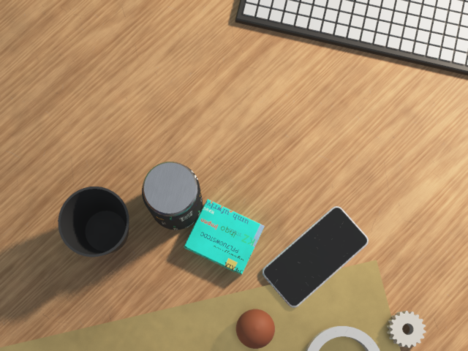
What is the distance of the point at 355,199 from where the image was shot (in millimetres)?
1063

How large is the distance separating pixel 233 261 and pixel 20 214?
29.9cm

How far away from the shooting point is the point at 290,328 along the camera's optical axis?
40.42 inches

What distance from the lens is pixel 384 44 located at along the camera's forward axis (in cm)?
108.8

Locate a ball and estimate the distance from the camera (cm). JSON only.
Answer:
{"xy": [255, 328], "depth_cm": 97.6}

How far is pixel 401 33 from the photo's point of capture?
109.2 centimetres

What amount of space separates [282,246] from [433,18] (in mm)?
390

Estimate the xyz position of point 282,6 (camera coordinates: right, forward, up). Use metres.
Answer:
(0.069, 1.098, 0.240)

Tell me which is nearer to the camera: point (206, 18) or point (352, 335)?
point (352, 335)

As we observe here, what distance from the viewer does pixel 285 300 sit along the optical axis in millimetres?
1026

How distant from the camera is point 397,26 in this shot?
109.4 cm

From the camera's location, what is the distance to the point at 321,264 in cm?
103.5

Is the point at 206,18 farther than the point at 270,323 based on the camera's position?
Yes

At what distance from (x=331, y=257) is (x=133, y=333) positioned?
283 millimetres

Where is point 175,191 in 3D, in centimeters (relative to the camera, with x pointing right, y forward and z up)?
(-7.1, 93.2, -1.9)

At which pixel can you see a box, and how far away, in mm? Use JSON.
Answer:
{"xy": [224, 237], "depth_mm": 1024}

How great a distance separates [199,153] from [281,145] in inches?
4.48

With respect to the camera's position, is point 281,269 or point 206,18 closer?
point 281,269

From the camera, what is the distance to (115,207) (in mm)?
1017
